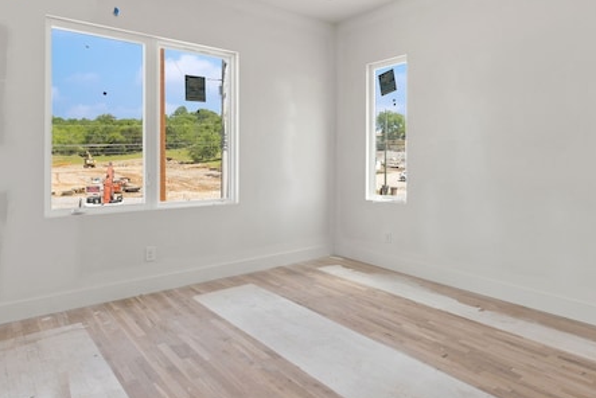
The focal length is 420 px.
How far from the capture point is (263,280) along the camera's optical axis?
4360 mm

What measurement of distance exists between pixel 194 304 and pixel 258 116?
2097 mm

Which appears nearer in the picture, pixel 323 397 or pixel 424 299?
pixel 323 397

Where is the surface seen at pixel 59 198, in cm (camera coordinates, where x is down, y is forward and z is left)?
(-1, 344, 197)

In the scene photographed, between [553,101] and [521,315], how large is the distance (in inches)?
68.2

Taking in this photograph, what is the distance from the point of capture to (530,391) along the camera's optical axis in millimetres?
2381

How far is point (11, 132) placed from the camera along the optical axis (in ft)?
10.1

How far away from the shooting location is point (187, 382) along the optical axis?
95.3 inches

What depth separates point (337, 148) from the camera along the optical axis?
213 inches

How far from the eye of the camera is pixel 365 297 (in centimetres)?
386

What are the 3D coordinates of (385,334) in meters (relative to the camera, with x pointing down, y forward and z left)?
(0.95, 3.09, -0.61)

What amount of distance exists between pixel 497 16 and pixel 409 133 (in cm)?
136

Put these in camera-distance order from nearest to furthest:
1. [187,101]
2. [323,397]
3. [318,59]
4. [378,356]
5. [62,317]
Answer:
[323,397] → [378,356] → [62,317] → [187,101] → [318,59]

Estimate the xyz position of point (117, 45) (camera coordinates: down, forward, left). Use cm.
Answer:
(-139, 365, 162)

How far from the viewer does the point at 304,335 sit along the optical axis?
3.06m

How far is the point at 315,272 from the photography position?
4682 mm

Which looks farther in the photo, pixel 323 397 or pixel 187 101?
pixel 187 101

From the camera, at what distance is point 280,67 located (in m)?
4.74

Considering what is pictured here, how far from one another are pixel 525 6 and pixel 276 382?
3507mm

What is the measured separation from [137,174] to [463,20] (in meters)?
3.39

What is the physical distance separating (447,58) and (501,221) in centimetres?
163

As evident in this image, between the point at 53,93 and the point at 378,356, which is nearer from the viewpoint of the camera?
the point at 378,356

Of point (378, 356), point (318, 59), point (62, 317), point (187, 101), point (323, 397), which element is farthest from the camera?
point (318, 59)
